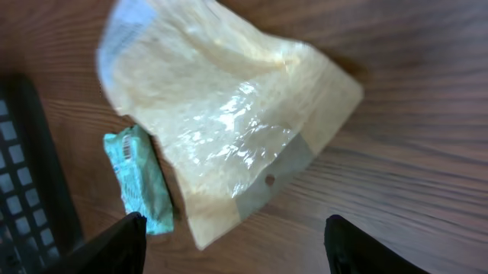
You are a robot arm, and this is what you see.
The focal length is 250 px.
approach-axis distance from the jaw tips to the small teal packet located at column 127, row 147 = 6 in
the small teal packet lateral offset from jaws = 5 in left
